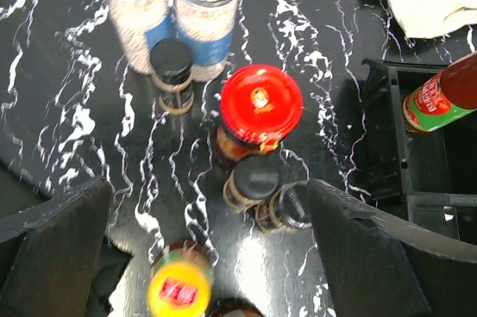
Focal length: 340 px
Query: How should I move, left or right, to get my gripper in line with the black-capped bottle at (171, 53)?
[a] right [b] left
Result: b
Query: Distance from the jaw tips to the red-lidded jar at (260, 105) along the approach axis?
[a] 11.6 cm [b] 24.5 cm
Result: a
Query: In 3D, how far are the fingertips from the yellow-capped sauce bottle at (180, 289)?
[a] 6.5 cm [b] 13.6 cm
Result: a
Query: Determine whether the red-lidded jar at (260, 105) is positioned to the right of the gripper in the frame.
[a] Yes [b] No
Result: a
Query: Along the gripper's forward direction, how far do the fingertips have left to the black-capped bottle at (171, 53)?
[a] 11.2 cm [b] 18.3 cm
Result: b
